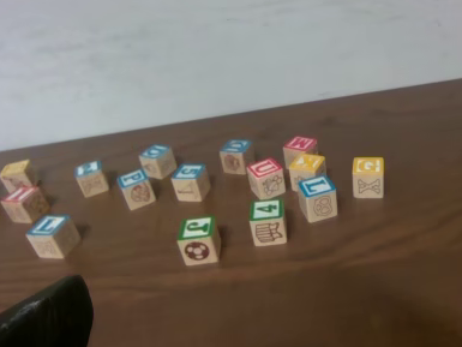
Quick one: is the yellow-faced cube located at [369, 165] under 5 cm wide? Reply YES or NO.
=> YES
